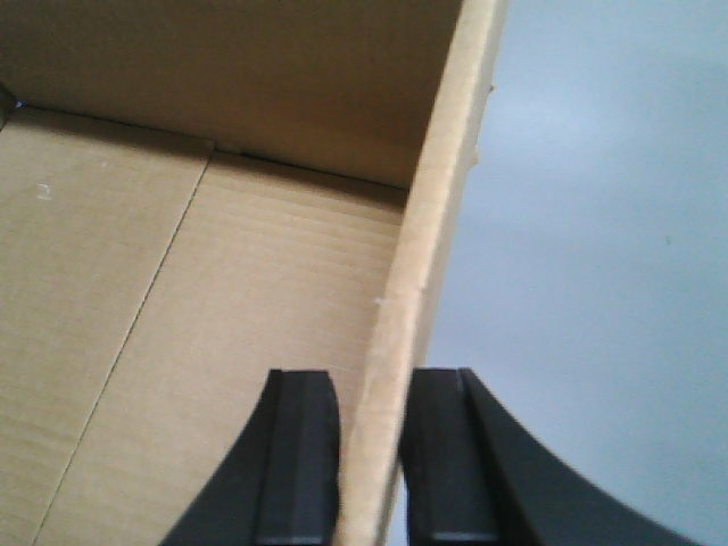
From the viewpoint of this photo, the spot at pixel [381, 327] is 0.103 meters away.
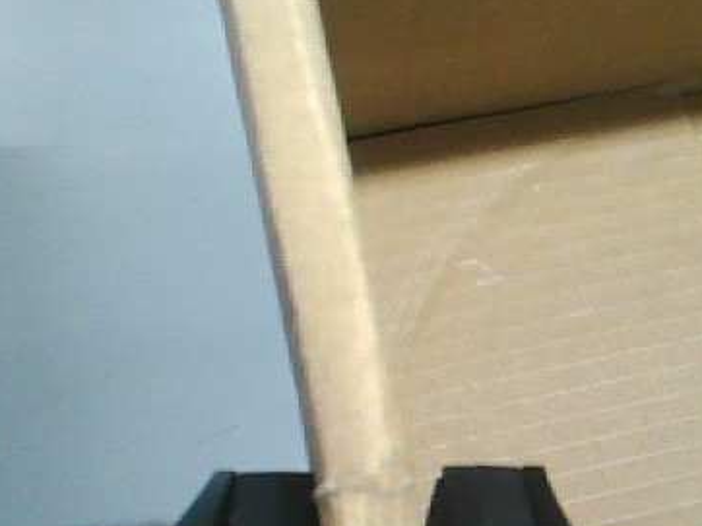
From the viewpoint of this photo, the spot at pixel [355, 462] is 0.101 meters away.
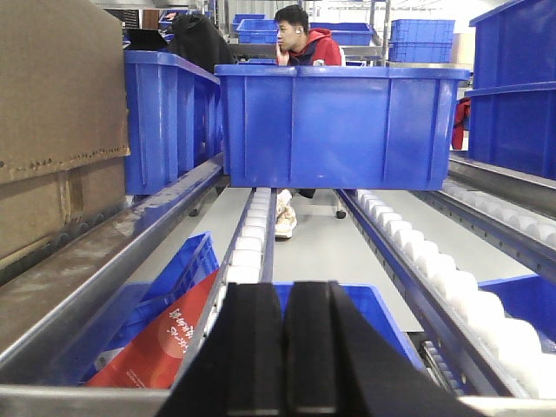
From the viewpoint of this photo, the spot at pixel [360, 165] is 0.619 meters away.
